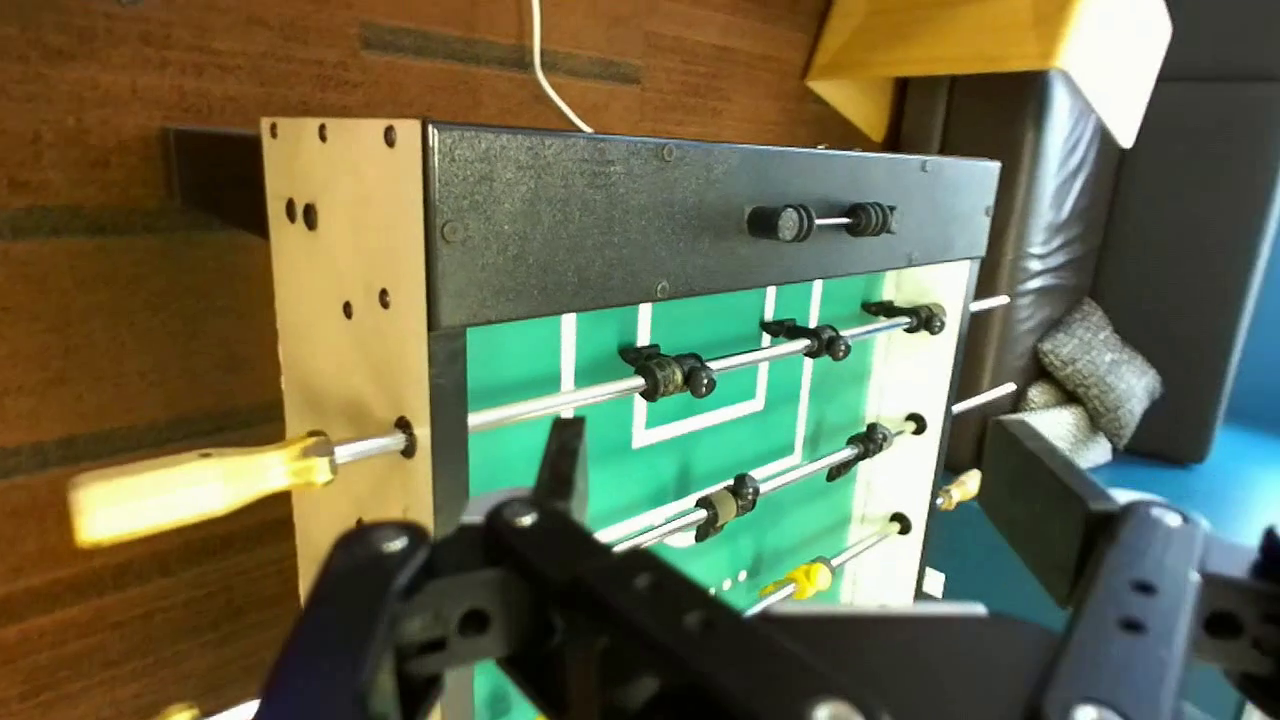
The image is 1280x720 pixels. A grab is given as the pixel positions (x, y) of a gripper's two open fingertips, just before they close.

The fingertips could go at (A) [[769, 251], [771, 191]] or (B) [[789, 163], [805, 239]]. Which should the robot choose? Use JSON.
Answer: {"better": "A", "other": "slips"}

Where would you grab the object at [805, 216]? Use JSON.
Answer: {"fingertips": [[770, 251], [776, 190]]}

